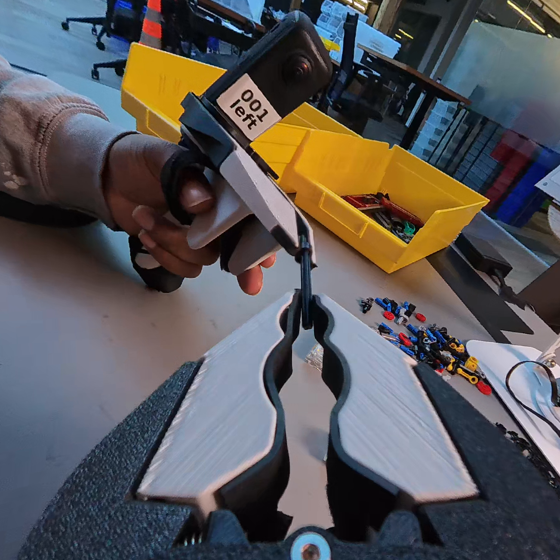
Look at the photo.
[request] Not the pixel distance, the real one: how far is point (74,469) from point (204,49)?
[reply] 2927 mm
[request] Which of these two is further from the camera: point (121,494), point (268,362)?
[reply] point (268,362)
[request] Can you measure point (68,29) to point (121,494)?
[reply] 4918 mm
